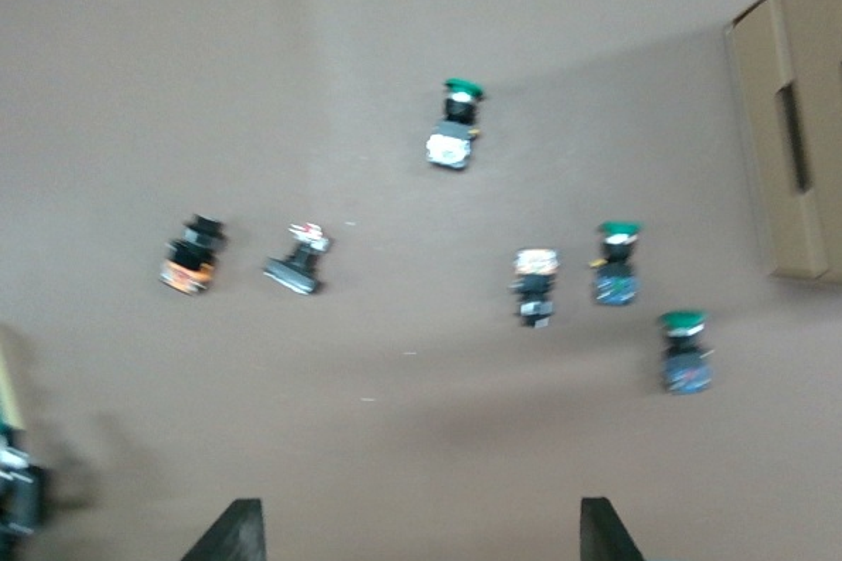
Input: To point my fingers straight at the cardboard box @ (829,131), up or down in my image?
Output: up
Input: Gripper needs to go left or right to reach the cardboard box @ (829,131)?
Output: right
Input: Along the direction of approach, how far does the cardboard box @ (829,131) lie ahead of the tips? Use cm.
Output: 26.2
